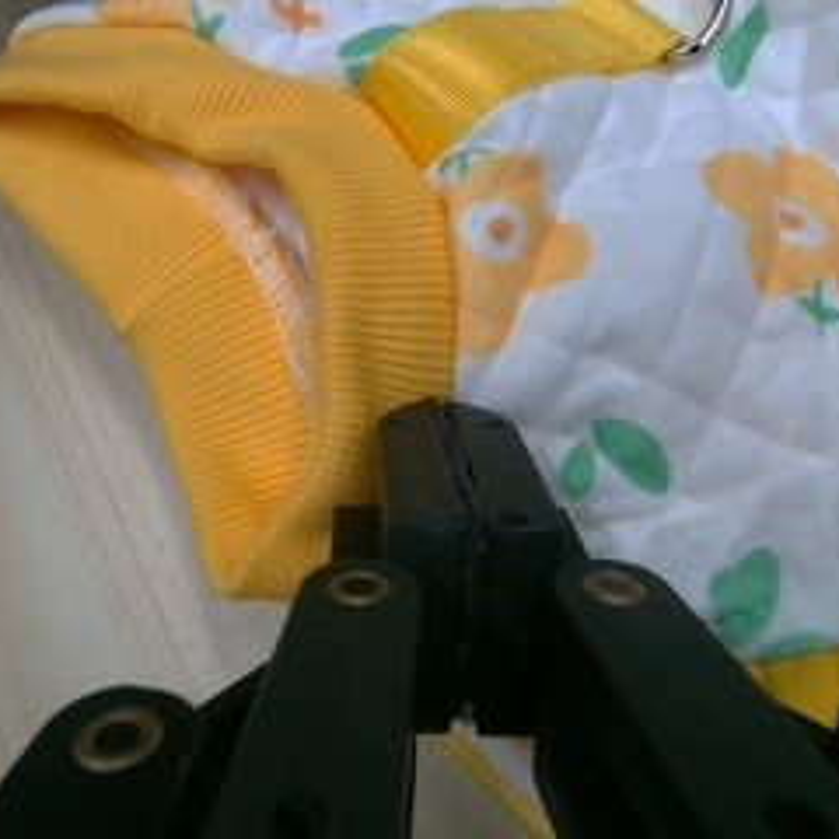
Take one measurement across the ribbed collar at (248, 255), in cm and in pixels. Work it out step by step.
True span ~ 4.5 cm
Endpoints: (120, 335), (411, 154)
Span in the image = sqrt((411 - 120)**2 + (335 - 154)**2) = 343 px
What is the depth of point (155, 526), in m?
0.127
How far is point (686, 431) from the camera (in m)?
0.091
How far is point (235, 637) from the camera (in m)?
0.118
